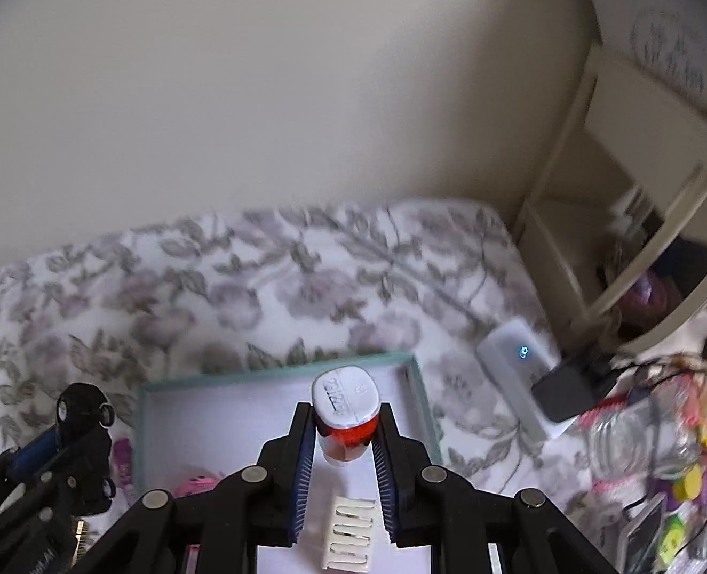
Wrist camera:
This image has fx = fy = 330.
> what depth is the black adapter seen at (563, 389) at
201mm.
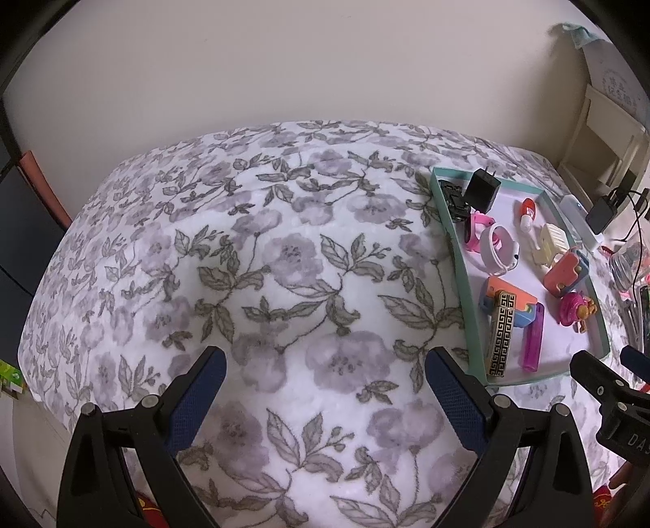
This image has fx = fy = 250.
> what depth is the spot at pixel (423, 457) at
159mm.
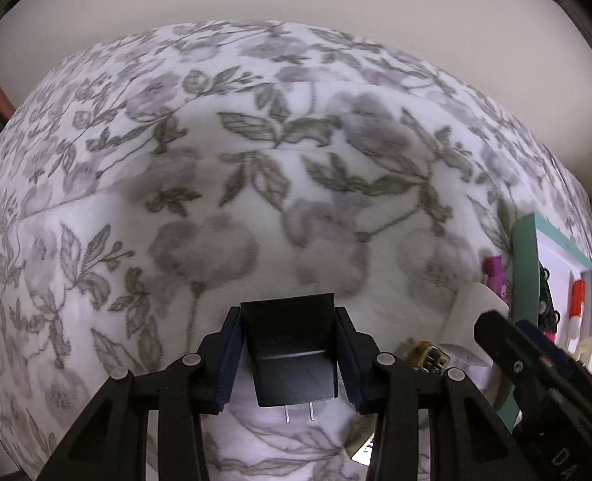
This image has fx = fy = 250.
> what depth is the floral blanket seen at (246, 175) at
151mm.
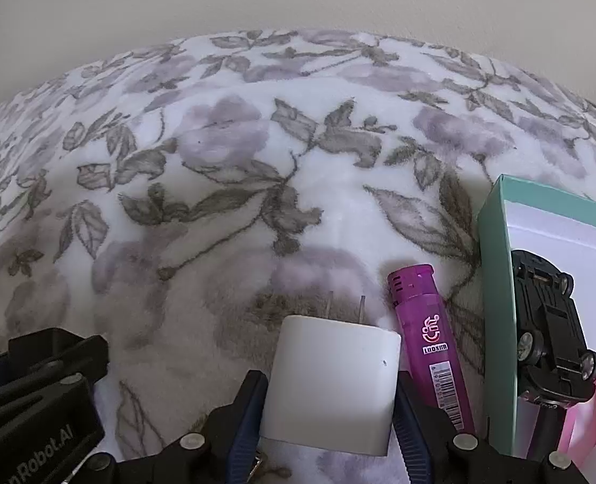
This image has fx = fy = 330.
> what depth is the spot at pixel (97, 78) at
307mm.
